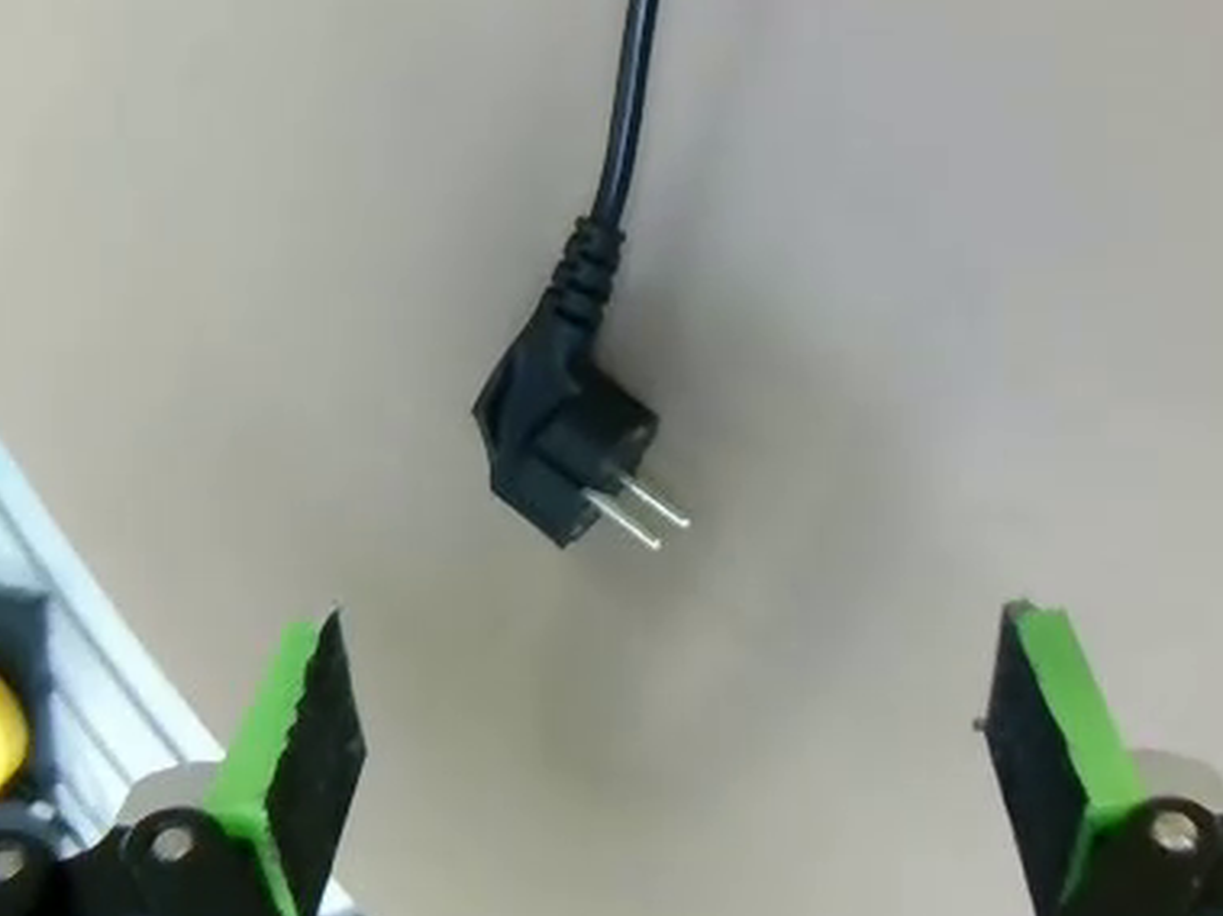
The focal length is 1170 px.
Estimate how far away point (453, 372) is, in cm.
27.3
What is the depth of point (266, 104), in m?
0.272
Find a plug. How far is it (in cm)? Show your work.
Location: (566, 437)
Edges: (475, 419), (616, 385)
Span in pixels = sqrt((616 - 475)^2 + (419 - 385)^2) = 145 px
True span ≈ 3.1 cm
Distance = focal length * true span / span in pixels = 1170 * 3.1 / 145 = 25.0 cm
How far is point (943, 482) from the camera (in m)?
0.270
